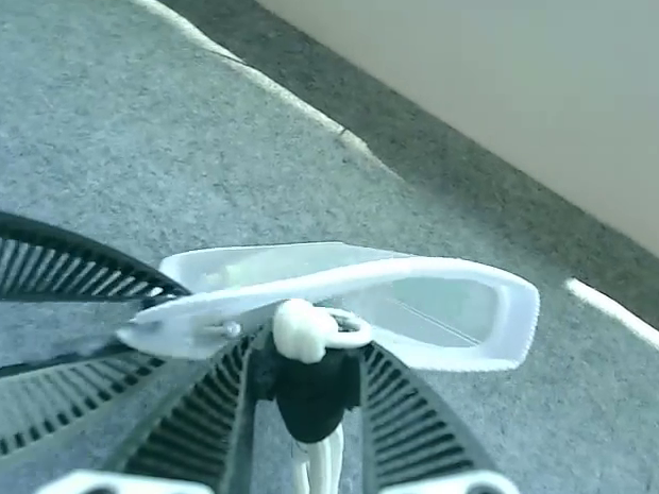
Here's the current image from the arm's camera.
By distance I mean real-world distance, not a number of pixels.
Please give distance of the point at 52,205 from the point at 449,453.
318 millimeters
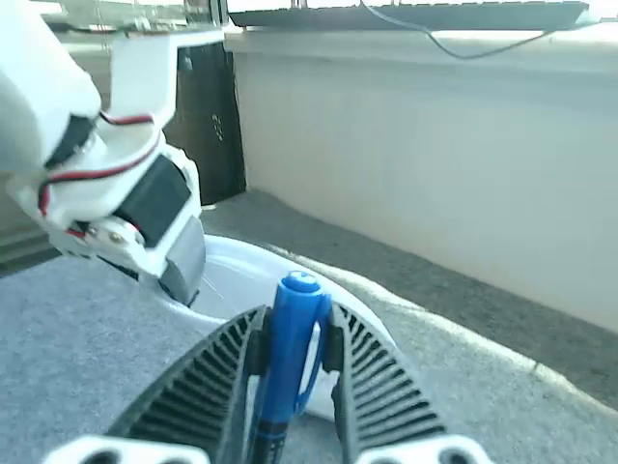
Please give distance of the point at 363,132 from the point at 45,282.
451 millimeters
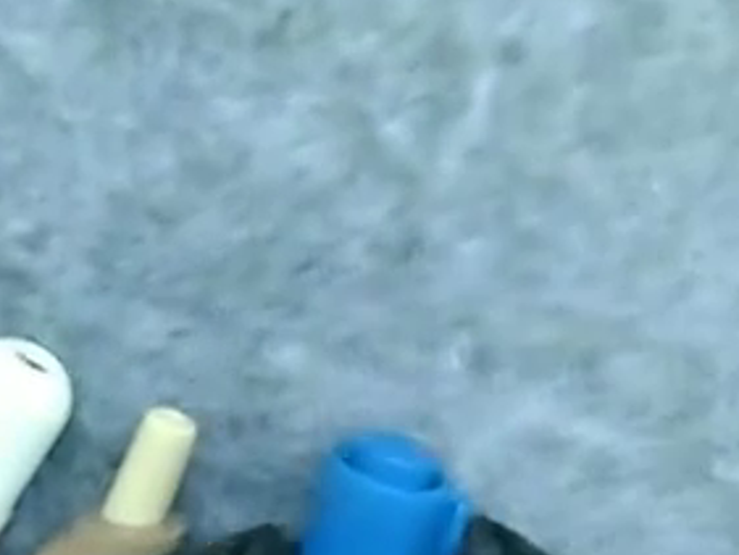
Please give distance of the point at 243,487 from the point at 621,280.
42 millimeters
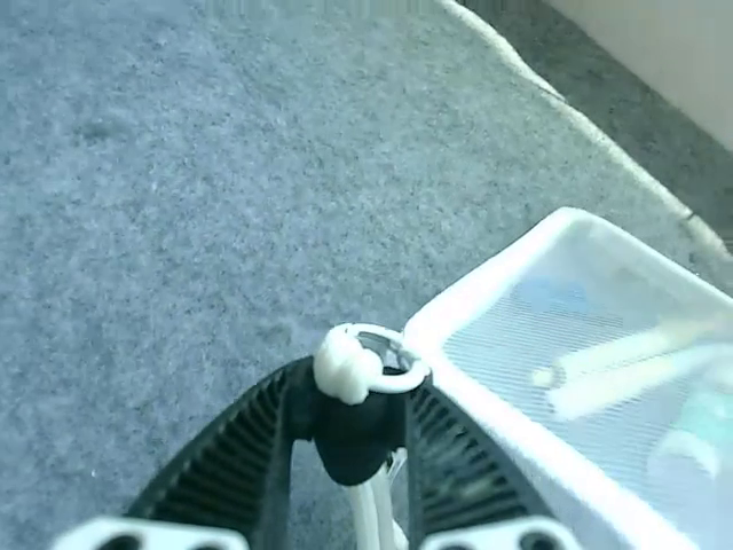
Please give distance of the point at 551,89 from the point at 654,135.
81 millimeters
